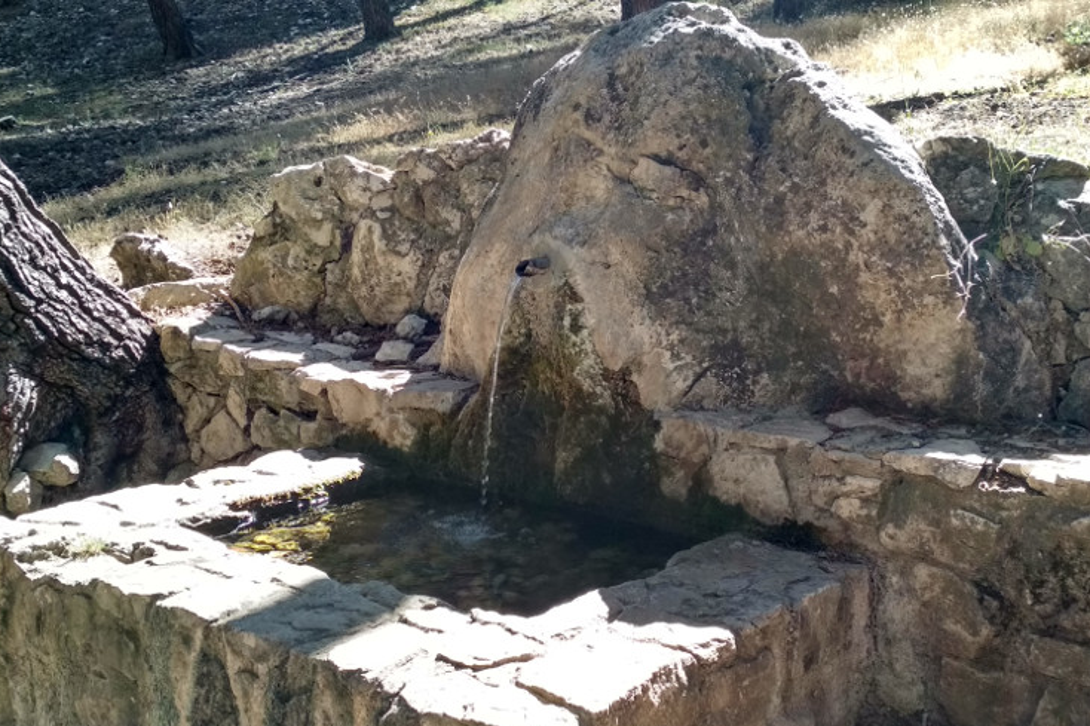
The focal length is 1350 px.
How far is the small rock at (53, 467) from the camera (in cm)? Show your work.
Edges: (19, 464), (80, 464)
Real size ~ 25.1 cm
Apparent size = 80 - 19 = 61 px
Depth = focal length * real size / apparent size = 1350 * 25.1 / 61 = 555.5 cm
